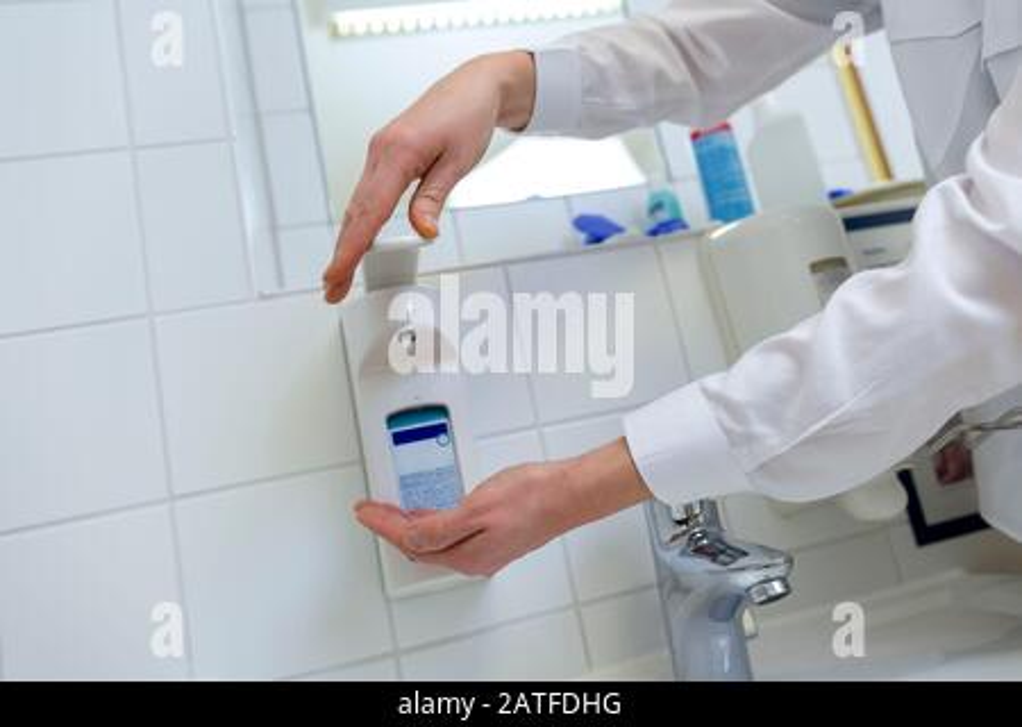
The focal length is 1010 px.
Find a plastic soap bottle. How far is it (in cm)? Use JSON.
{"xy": [784, 157], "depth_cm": 107.0}
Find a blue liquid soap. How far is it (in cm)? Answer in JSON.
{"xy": [723, 173], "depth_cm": 104.1}
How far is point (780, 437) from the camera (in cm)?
67.0
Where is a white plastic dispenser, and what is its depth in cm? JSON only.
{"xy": [409, 403], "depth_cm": 84.8}
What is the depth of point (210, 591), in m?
0.834
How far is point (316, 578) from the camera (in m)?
0.854
